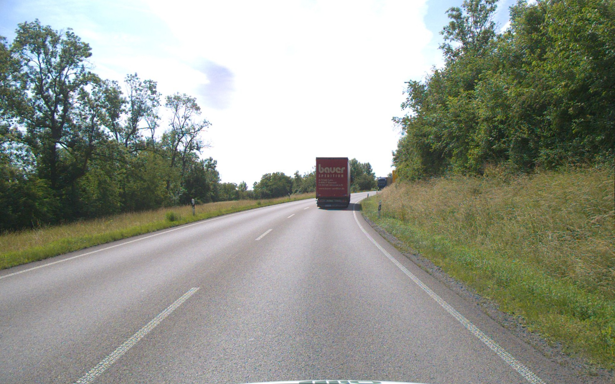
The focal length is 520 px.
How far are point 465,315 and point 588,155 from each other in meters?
9.51

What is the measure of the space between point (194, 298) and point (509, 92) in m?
14.9

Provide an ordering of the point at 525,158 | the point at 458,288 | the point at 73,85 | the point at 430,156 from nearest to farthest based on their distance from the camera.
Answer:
1. the point at 458,288
2. the point at 525,158
3. the point at 430,156
4. the point at 73,85

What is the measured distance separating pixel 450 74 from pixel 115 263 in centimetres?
2546

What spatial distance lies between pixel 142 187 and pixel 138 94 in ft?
44.3

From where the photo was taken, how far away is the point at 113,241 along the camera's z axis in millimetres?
15498

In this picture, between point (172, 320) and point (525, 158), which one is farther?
point (525, 158)

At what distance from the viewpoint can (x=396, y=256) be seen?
12.2m

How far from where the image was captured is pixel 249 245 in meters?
14.1

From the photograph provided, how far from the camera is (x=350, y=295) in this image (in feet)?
24.8

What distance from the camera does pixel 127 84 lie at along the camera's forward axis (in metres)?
77.9

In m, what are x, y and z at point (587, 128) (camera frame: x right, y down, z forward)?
(7.48, -1.56, 14.05)

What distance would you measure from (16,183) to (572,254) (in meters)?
41.5

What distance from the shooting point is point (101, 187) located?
200 ft

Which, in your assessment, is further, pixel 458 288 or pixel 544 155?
pixel 544 155

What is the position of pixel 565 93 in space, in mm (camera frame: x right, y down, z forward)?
(7104, -2542, 14501)

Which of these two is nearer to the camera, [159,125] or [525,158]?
[525,158]

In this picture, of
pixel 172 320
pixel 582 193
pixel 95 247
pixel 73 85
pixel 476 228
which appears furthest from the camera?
pixel 73 85

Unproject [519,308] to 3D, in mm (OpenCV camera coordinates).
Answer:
(2731, 1500, 6831)

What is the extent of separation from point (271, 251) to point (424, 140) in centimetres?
2436

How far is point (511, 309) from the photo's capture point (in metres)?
6.82

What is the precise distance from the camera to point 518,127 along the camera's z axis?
17238mm

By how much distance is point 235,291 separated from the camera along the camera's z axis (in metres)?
7.81
